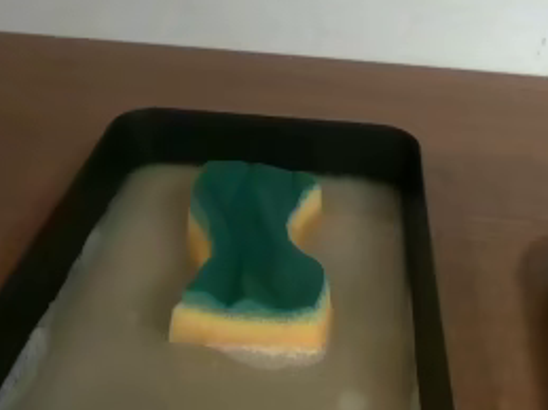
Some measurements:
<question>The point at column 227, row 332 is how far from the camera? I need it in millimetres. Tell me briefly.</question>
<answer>The distance from the camera to the point at column 227, row 332 is 311 millimetres.</answer>
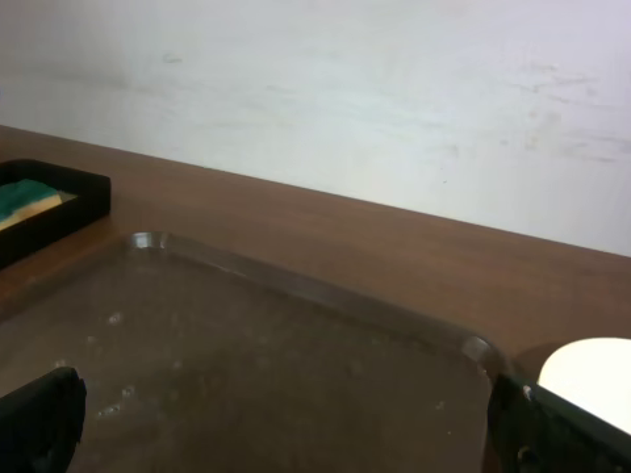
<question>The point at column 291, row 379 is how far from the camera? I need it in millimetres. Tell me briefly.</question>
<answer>The distance from the camera to the point at column 291, row 379 is 327 millimetres.</answer>
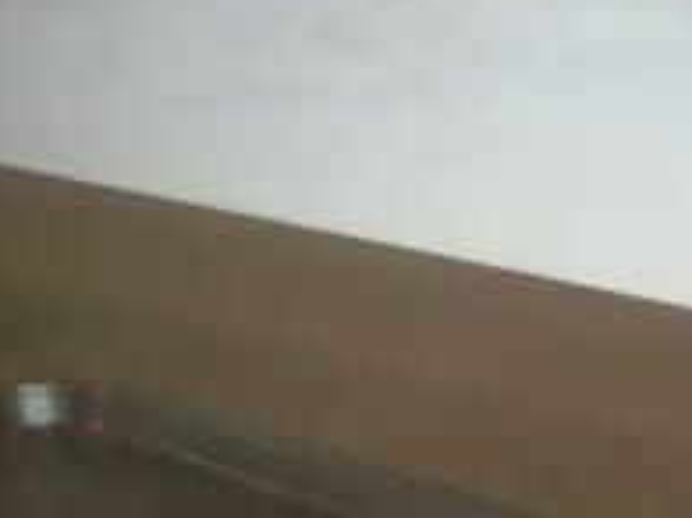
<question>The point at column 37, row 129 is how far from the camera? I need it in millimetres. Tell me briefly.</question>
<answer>The distance from the camera to the point at column 37, row 129 is 823 millimetres.</answer>
